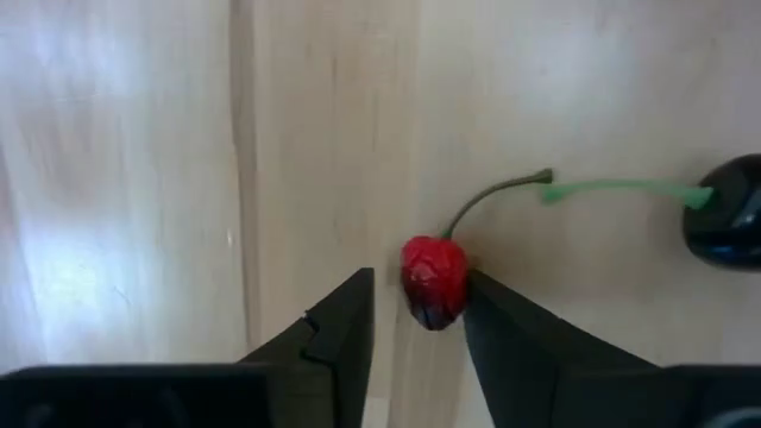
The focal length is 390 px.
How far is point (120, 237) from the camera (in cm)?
12.7
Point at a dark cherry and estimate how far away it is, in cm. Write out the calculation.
Position in the image: (719, 226)
Edges: (721, 165), (721, 265)
Span in pixels = 265 - 165 = 100 px
Actual span: about 2.3 cm
Distance from the camera = focal length * actual span / span in pixels = 390 * 2.3 / 100 = 9.0 cm
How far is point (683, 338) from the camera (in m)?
0.104
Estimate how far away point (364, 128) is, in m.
0.104
